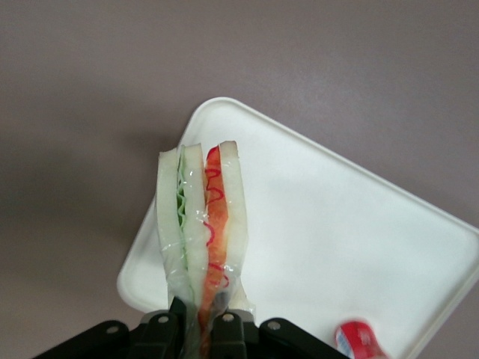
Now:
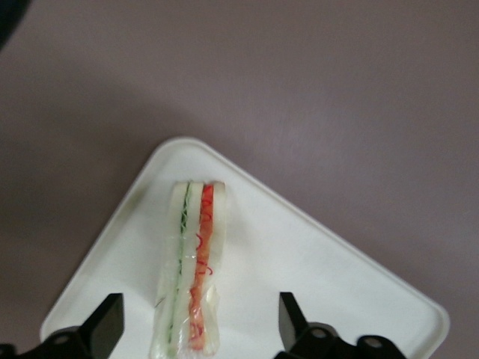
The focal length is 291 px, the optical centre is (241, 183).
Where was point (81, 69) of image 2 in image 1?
[122, 50]
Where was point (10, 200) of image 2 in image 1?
[81, 173]
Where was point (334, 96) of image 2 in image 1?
[351, 37]
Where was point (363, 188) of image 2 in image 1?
[390, 123]
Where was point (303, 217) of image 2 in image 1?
[335, 158]
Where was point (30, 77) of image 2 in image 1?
[82, 64]
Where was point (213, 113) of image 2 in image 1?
[240, 71]
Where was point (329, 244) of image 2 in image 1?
[363, 180]
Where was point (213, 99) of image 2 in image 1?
[239, 59]
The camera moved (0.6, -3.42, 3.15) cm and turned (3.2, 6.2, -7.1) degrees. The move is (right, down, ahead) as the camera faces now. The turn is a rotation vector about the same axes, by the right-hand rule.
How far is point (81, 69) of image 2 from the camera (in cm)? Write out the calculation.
In image 1: (122, 50)
Lens distortion: small
Corrected for the turn = (122, 50) rotated by (-3.2, -6.2, 7.1) degrees = (104, 47)
Shift in x = 104 - 81 = 23 px
Pixels from centre = 104 - 241 = -137 px
Depth = (focal length · move right - pixels from centre · move ahead) / shift = (291 · 0.6 - (-137) · 3.15) / 23 = (174.6 - (-431.55)) / 23 = 606.15 / 23 = 26.4 cm
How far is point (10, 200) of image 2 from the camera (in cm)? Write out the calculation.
In image 1: (81, 173)
Lens distortion: small
Corrected for the turn = (81, 173) rotated by (-3.2, -6.2, 7.1) degrees = (39, 166)
Shift in y = 166 - 200 = -34 px
Pixels from centre = 166 - 183 = -17 px
Depth = (focal length · move down - pixels from centre · move ahead) / shift = (291 · (-3.42) - (-17) · 3.15) / (-34) = (-995.22 - (-53.55)) / (-34) = -941.67 / (-34) = 27.7 cm
